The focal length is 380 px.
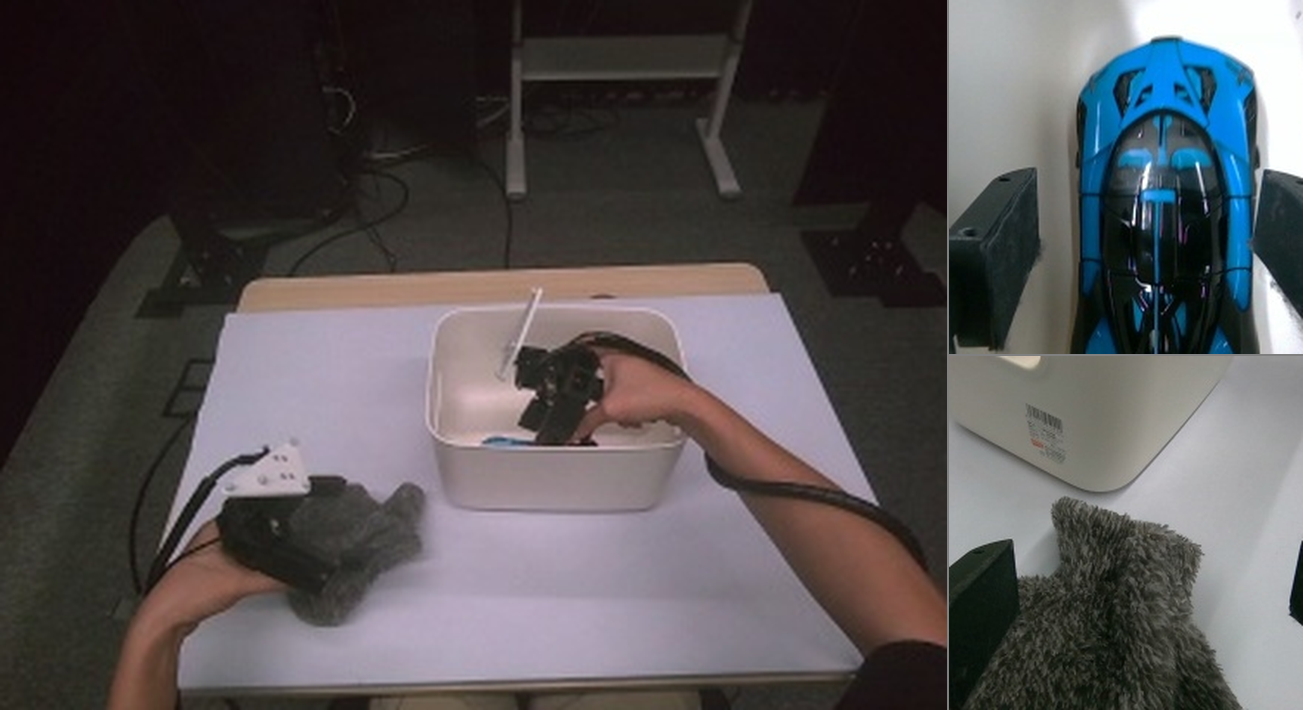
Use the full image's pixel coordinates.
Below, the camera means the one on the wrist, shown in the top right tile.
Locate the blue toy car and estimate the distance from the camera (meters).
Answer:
[1164, 218], 0.130 meters

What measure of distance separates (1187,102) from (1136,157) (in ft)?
0.090

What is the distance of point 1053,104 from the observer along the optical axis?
0.578 feet

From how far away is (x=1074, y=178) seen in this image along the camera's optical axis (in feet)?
0.566

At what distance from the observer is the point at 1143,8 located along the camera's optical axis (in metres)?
0.171

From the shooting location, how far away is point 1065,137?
0.174 meters

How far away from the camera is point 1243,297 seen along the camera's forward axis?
0.427 ft

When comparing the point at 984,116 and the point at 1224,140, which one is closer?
the point at 1224,140

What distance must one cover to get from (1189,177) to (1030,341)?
0.109 m

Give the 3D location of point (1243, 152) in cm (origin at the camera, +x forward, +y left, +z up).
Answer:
(13.4, -4.1, 0.9)

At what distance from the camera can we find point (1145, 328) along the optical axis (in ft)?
0.428

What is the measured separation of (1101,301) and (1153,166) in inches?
2.05

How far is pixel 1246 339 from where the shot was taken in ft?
0.424

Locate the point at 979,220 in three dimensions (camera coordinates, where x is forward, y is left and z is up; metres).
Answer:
(0.076, 0.030, -0.009)

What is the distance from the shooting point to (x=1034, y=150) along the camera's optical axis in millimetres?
177

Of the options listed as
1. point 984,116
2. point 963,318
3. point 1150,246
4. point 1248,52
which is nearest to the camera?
point 963,318

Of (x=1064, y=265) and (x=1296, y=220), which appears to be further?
(x=1064, y=265)
